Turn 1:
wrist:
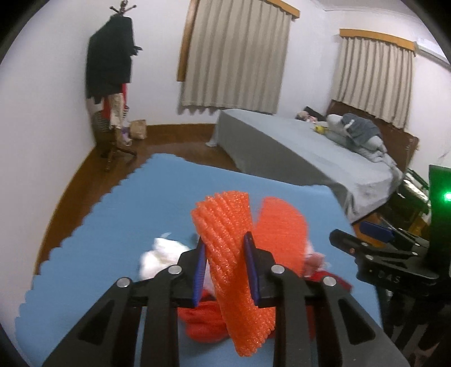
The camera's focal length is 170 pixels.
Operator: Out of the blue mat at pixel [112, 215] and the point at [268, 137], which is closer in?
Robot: From the camera's viewpoint, the closer of the blue mat at pixel [112, 215] and the point at [268, 137] is the blue mat at pixel [112, 215].
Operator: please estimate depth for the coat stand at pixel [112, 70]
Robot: Seen from the camera, the coat stand at pixel [112, 70] lies at a depth of 0.85 m.
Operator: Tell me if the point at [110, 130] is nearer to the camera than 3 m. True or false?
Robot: True
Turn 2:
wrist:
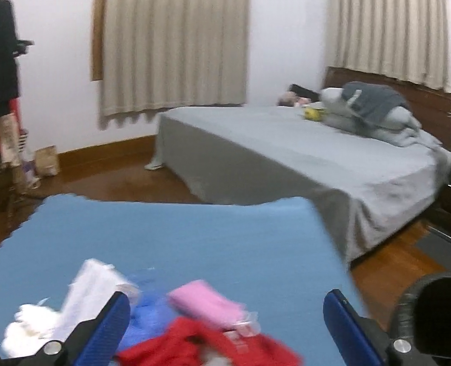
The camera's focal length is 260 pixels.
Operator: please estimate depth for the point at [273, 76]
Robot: From the lens, the point at [273, 76] is about 3.01 m away.
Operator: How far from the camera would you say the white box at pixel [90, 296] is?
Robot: The white box at pixel [90, 296] is at a depth of 0.19 m.
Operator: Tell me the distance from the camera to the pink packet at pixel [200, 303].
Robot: The range from the camera to the pink packet at pixel [200, 303] is 0.26 m.
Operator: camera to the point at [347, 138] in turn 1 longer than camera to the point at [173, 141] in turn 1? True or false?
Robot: False
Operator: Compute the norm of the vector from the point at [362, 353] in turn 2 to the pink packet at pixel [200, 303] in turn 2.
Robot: The actual distance between the point at [362, 353] in turn 2 and the pink packet at pixel [200, 303] in turn 2 is close to 0.22 m.
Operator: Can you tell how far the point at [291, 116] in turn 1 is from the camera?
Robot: The image puts the point at [291, 116] in turn 1 at a depth of 2.83 m.
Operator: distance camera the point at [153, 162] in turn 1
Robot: From where the picture was taken, the point at [153, 162] in turn 1 is about 0.49 m away.
